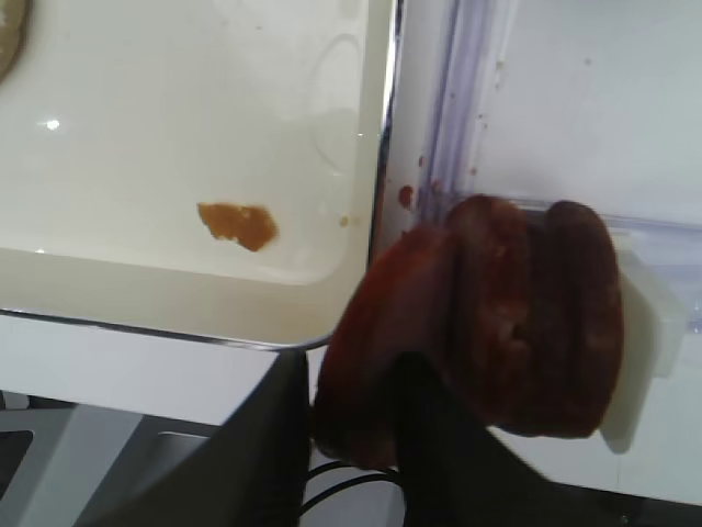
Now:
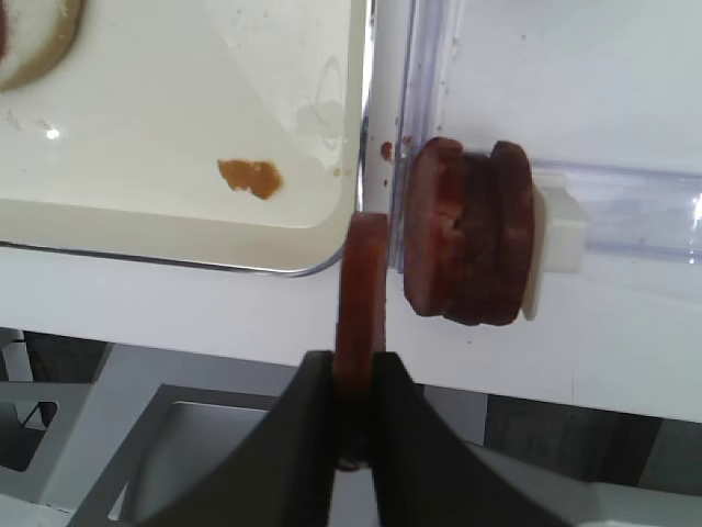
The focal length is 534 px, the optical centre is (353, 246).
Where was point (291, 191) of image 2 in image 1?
[287, 241]
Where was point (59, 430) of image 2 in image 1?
[36, 461]
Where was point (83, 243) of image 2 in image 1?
[31, 302]
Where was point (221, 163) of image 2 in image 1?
[201, 206]
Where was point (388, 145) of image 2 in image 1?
[409, 190]
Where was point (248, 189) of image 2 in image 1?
[234, 239]
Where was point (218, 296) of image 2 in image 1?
[199, 358]
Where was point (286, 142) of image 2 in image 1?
[282, 183]
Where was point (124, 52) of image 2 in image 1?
[80, 69]
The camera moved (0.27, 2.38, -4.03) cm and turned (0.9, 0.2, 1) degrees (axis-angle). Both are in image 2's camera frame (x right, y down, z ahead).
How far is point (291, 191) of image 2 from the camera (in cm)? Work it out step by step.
Match in image 1: (287, 241)
Lens distortion: small
Without the rotation = (287, 241) rotated by (-0.9, -0.2, -1) degrees = (285, 251)
Disparity in y = 251 - 191 = 60 px
Pixels from centre = 251 - 246 = 5 px
Depth = (focal length * move down - pixels from centre * move ahead) / disparity = (534 * 2.38 - 5 * (-4.03)) / 60 = (1270.92 - (-20.15)) / 60 = 1291.07 / 60 = 21.5 cm
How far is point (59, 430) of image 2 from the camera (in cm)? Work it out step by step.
Match in image 1: (36, 461)
Lens distortion: small
Without the rotation = (36, 461) rotated by (-0.9, -0.2, -1) degrees = (35, 477)
Disparity in y = 477 - 430 = 47 px
Pixels from centre = 477 - 246 = 231 px
Depth = (focal length * move down - pixels from centre * move ahead) / disparity = (534 * 2.38 - 231 * (-4.03)) / 47 = (1270.92 - (-930.93)) / 47 = 2201.85 / 47 = 46.8 cm
